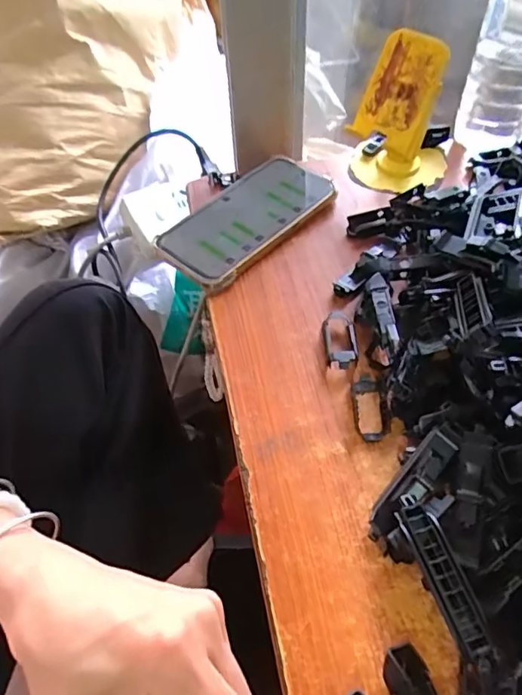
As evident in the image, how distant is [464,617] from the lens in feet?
0.861

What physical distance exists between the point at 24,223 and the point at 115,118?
0.171 meters

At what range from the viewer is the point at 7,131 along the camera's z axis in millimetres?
642

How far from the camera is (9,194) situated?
629mm

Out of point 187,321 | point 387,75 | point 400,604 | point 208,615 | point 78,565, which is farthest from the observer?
point 187,321

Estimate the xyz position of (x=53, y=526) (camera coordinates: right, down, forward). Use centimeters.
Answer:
(-10.6, 9.2, 27.2)

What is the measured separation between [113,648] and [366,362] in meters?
0.252

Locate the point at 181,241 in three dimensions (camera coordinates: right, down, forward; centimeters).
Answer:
(-6.8, -9.1, 45.5)

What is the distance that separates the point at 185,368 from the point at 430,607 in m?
0.443

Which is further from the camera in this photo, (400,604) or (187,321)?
(187,321)

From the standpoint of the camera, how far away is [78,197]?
2.127 ft

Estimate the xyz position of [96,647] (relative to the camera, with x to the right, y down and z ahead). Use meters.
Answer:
(-0.060, 0.110, 0.195)

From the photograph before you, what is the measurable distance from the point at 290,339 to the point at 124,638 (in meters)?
0.248

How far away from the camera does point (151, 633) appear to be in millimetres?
193

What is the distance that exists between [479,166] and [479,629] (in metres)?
0.398

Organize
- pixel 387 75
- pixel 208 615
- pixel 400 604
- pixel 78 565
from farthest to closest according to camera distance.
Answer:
pixel 387 75, pixel 400 604, pixel 78 565, pixel 208 615

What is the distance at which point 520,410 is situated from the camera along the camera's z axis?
27.7 centimetres

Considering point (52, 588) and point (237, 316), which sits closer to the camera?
point (52, 588)

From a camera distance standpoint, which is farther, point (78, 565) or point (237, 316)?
point (237, 316)

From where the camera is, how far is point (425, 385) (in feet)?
1.184

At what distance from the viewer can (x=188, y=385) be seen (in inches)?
28.37

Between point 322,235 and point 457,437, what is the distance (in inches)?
9.12

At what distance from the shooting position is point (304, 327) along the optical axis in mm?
411
